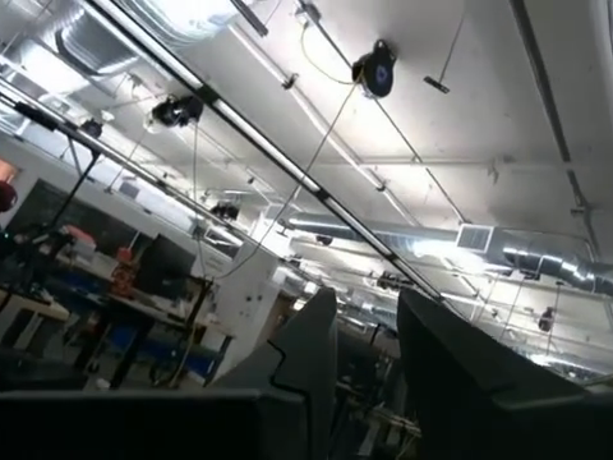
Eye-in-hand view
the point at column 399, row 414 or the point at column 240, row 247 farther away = the point at column 240, row 247
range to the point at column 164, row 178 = 18 ft
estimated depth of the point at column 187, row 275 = 11 ft
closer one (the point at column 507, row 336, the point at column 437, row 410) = the point at column 437, row 410
